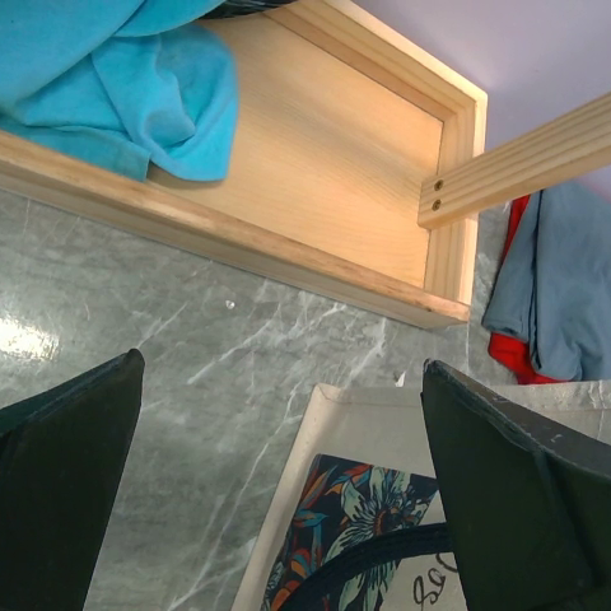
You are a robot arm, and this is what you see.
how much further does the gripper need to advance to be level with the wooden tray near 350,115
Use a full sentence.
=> In the pointing direction, the distance still to close between the jaws and the wooden tray near 350,115 is 34.7 cm.
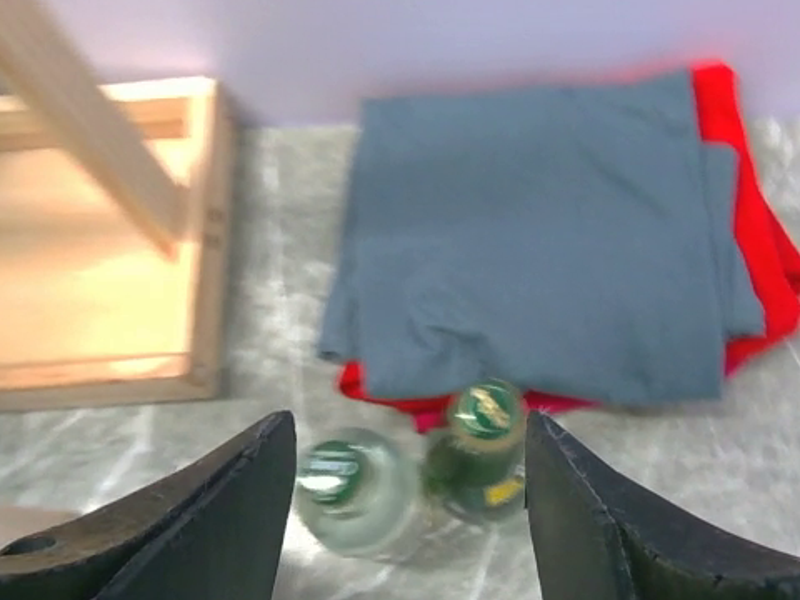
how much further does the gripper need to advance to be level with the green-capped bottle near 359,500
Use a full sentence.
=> In the pointing direction, the distance still to close between the jaws and the green-capped bottle near 359,500 is 5.0 cm.
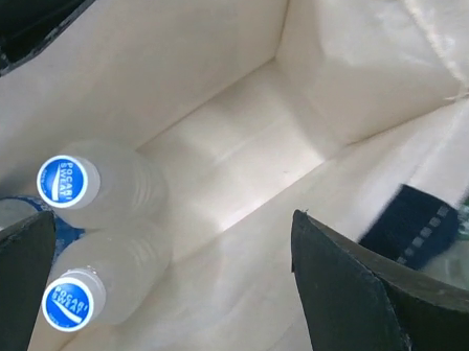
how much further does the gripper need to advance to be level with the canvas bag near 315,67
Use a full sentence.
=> In the pointing direction, the distance still to close between the jaws and the canvas bag near 315,67 is 17.3 cm.
